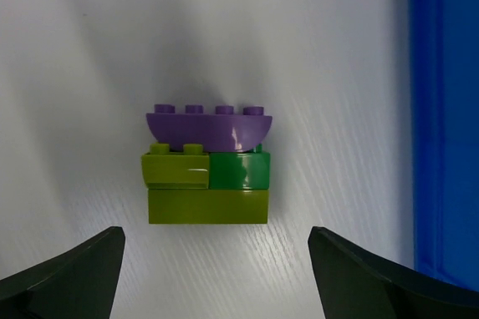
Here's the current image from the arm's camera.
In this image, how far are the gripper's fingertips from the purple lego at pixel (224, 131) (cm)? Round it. 5
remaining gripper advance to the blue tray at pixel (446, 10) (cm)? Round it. 9
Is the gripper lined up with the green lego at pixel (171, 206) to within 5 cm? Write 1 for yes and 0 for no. 1
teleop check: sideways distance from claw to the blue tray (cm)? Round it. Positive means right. 12
